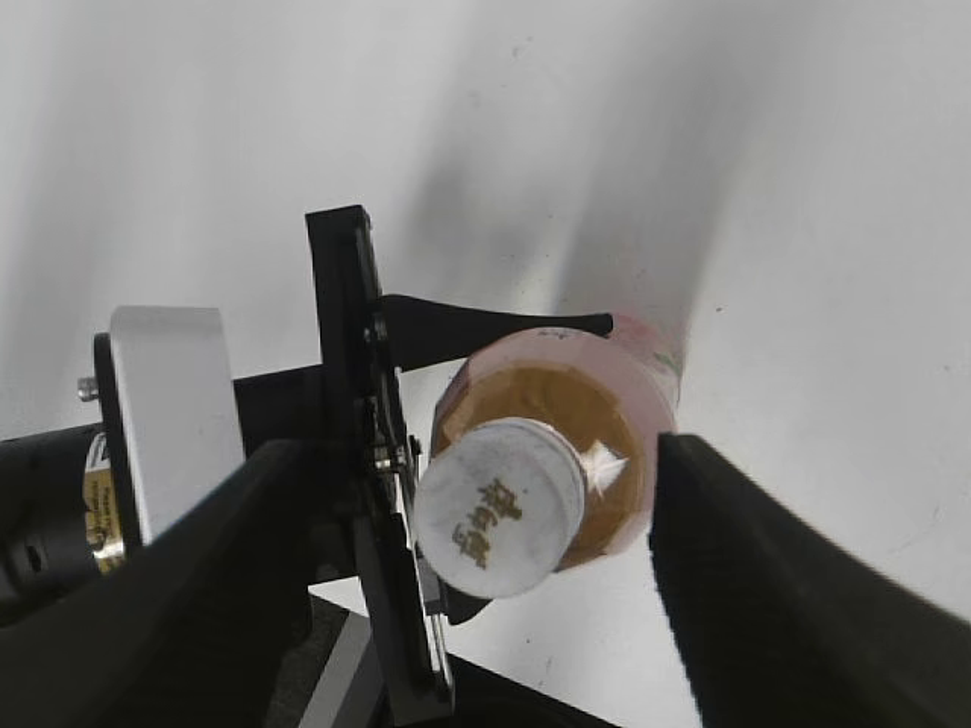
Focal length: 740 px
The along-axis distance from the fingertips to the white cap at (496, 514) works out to 11mm.
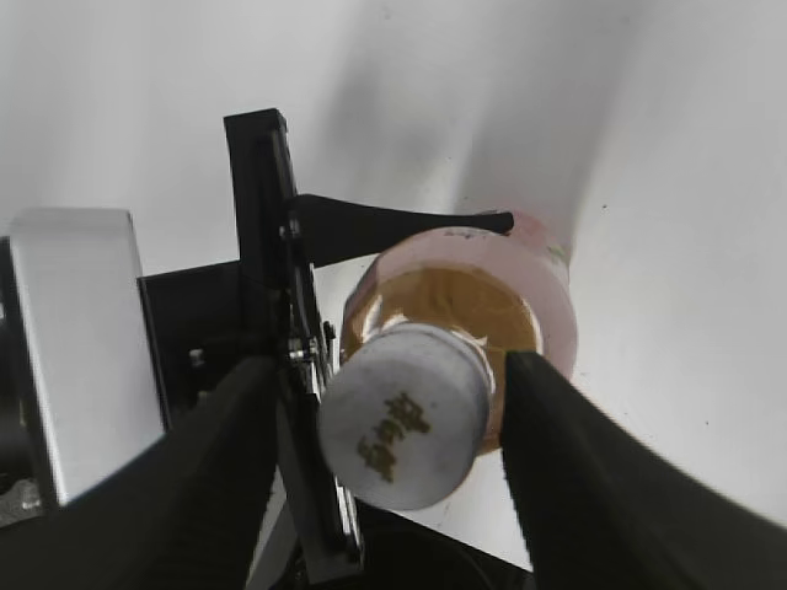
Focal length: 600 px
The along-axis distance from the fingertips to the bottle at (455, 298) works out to 30mm.
